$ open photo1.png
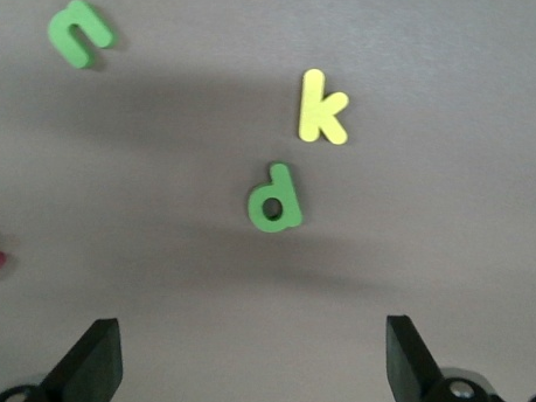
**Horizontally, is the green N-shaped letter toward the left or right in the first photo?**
Left.

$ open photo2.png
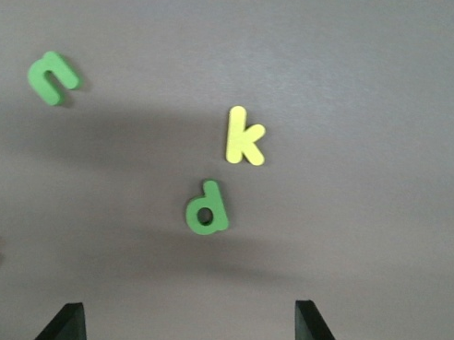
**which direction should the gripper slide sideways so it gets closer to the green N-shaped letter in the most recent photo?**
Left.

